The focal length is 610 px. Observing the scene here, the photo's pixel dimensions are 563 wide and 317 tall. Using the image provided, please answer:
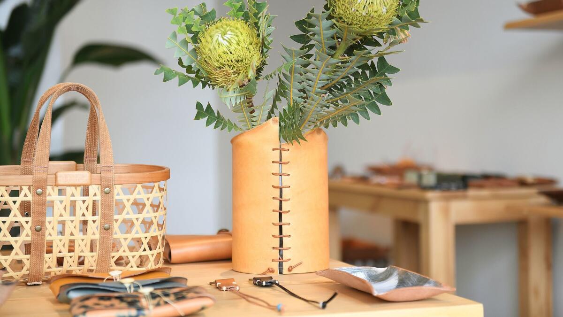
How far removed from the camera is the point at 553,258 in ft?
7.40

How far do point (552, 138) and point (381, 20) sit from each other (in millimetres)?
1722

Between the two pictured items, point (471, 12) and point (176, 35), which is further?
point (471, 12)

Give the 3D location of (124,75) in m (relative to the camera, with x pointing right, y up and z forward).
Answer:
(-0.95, 0.50, 3.69)

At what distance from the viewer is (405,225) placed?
291 cm

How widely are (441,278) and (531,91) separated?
81cm

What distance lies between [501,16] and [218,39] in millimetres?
1991

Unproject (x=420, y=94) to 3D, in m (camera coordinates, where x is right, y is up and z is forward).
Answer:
(0.68, 0.32, 3.01)

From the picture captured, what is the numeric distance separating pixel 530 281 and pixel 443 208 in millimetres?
493

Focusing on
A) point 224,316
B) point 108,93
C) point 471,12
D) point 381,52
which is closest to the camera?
point 224,316

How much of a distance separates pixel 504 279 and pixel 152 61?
164 cm

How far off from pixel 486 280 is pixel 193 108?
6.76ft

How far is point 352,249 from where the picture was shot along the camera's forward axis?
3.09 meters

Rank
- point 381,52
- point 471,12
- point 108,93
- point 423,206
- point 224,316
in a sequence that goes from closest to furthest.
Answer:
point 224,316 → point 381,52 → point 423,206 → point 471,12 → point 108,93

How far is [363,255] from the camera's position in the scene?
10.2ft

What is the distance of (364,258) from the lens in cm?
313

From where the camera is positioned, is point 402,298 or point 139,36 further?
point 139,36

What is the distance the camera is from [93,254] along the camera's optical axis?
0.83 metres

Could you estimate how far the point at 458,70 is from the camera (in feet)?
8.99

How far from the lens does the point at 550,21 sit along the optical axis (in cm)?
193

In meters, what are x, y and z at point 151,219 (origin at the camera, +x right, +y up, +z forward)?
(-0.18, -0.09, 0.86)

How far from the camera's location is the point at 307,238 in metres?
0.90

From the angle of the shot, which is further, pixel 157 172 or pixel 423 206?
pixel 423 206
